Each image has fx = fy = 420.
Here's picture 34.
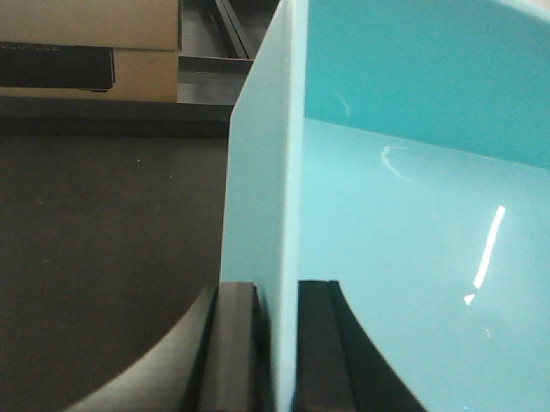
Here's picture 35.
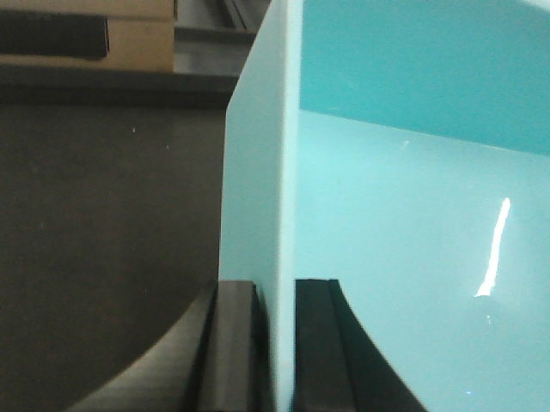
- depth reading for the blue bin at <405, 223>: 23.0 cm
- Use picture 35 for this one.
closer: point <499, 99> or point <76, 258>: point <499, 99>
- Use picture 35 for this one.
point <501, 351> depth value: 23.6 cm
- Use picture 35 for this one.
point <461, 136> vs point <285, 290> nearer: point <285, 290>
